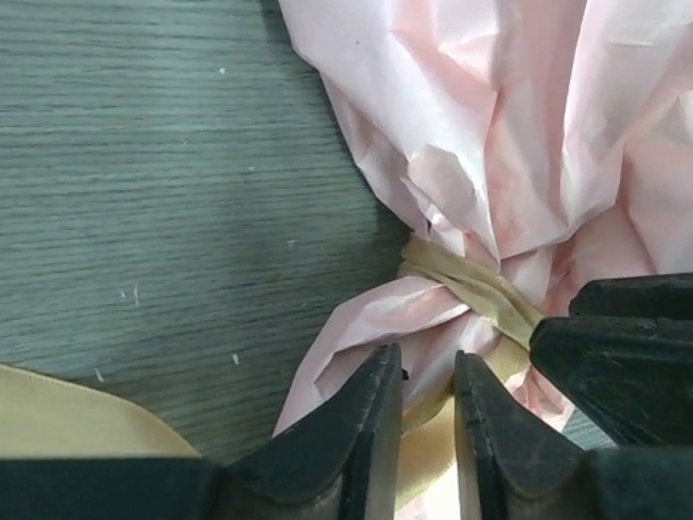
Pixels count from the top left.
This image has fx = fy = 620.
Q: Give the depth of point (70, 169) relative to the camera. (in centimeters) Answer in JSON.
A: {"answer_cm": 16.1}
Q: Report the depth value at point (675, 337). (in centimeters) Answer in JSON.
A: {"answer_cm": 11.4}
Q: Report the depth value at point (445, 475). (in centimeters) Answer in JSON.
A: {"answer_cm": 15.4}
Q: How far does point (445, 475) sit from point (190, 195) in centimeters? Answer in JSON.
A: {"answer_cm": 9.9}
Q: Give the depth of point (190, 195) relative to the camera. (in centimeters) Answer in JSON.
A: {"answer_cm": 17.2}
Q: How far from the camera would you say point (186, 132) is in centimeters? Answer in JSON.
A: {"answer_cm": 16.9}
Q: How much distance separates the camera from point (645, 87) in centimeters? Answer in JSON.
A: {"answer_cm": 15.0}
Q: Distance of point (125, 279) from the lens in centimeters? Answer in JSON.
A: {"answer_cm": 16.8}
